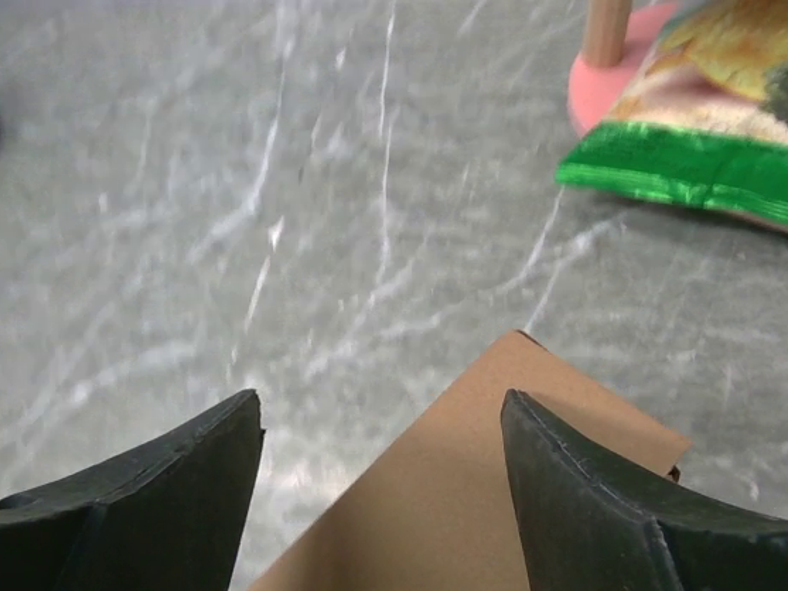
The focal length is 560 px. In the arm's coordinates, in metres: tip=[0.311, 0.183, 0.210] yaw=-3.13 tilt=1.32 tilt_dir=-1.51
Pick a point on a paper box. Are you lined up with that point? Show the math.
Paper box: pixel (403, 586)
Spot straight below the gripper: (461, 509)
Gap right in the picture ≈ 0.003 m
Gap up in the picture ≈ -0.044 m
Picture right, in the arm's axes = (cos(yaw), sin(yaw)) = (cos(-3.13), sin(-3.13)) = (-1.000, -0.012)
Picture up, in the arm's axes = (-sin(yaw), cos(yaw)) = (0.012, -1.000)
Move = gap right × picture right + gap up × picture up = 0.003 × (-1.000, -0.012) + (-0.044) × (0.012, -1.000) = (-0.004, 0.044) m
New position = tip + move = (0.311, 0.183) + (-0.004, 0.044) = (0.307, 0.227) m
Distance to move = √((-0.004)² + 0.044²) = 0.044 m
Lined up (within 0.02 m)? 0.044 ≥ 0.02, so no
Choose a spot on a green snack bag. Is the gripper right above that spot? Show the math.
Green snack bag: pixel (726, 119)
Spot straight below the gripper: (461, 509)
Gap right in the picture ≈ 0.163 m
Gap up in the picture ≈ 0.189 m
Picture right, in the arm's axes = (cos(yaw), sin(yaw)) = (cos(-3.13), sin(-3.13)) = (-1.000, -0.012)
Picture up, in the arm's axes = (-sin(yaw), cos(yaw)) = (0.012, -1.000)
Move = gap right × picture right + gap up × picture up = 0.163 × (-1.000, -0.012) + 0.189 × (0.012, -1.000) = (-0.161, -0.191) m
New position = tip + move = (0.311, 0.183) + (-0.161, -0.191) = (0.150, -0.008) m
Distance to move = √((-0.161)² + (-0.191)²) = 0.250 m
Lined up (within 0.02 m)? 0.250 ≥ 0.02, so no
